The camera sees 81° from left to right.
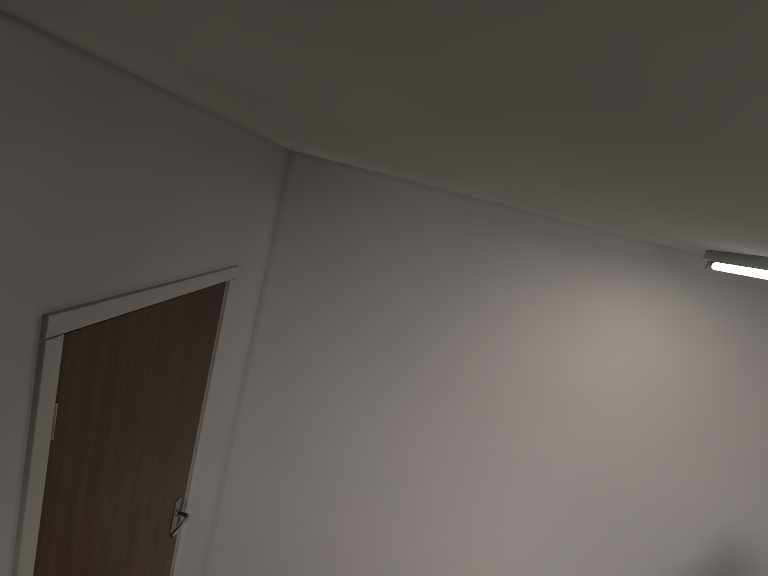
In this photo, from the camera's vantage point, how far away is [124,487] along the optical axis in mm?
1364

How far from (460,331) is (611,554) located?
1328mm

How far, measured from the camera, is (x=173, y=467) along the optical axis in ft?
5.522

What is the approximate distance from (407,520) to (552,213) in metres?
1.632

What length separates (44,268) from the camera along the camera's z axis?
2.783ft

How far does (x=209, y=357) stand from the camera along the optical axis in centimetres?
174.3

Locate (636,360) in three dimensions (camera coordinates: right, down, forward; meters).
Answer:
(1.136, 0.326, 2.013)

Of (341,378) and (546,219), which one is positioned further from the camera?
(341,378)

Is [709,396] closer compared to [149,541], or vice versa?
[149,541]

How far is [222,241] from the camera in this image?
1.579 meters

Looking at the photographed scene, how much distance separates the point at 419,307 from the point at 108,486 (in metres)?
1.326

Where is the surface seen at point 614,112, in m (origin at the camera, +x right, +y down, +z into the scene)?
(0.211, -0.161, 0.411)

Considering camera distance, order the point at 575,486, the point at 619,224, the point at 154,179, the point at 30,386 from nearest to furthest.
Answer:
the point at 30,386
the point at 154,179
the point at 619,224
the point at 575,486

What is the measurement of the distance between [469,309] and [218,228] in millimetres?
1131

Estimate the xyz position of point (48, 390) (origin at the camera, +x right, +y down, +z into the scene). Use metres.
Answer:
(-0.692, 0.211, 0.923)

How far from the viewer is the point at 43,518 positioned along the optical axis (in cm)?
103.7

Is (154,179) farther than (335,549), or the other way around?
(335,549)

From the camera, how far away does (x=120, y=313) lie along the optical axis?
109.6 cm

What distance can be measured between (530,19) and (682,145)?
0.278 meters

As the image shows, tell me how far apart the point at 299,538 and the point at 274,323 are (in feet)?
3.759

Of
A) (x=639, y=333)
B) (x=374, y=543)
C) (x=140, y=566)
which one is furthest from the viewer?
(x=374, y=543)

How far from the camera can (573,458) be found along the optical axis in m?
2.113

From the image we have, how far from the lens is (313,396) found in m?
2.190
